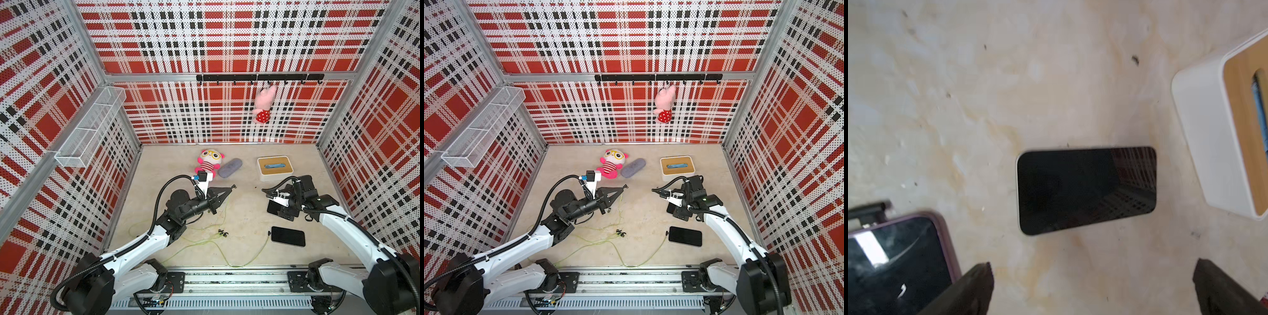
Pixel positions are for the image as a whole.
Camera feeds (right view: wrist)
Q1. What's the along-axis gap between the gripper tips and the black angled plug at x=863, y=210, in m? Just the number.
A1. 0.048

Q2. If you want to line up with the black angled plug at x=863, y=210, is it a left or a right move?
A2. left

